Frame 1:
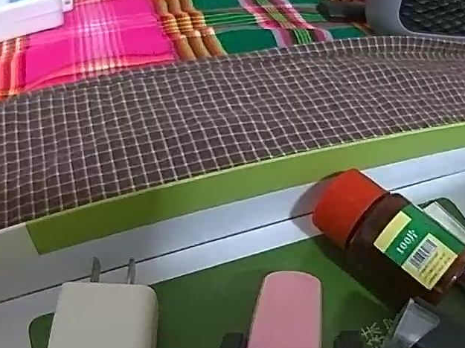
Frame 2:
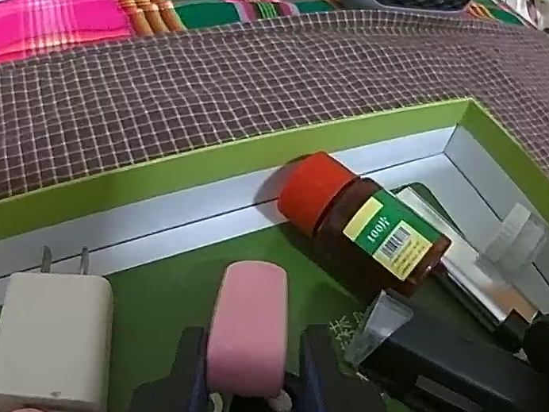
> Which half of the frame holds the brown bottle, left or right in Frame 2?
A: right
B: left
A: right
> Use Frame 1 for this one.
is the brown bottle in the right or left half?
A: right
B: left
A: right
